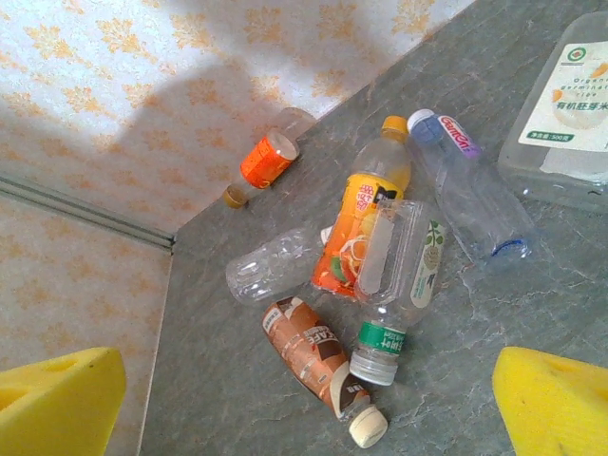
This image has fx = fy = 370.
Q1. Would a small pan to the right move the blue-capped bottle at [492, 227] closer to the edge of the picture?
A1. no

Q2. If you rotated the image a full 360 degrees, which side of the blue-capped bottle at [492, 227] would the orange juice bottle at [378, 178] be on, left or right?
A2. left

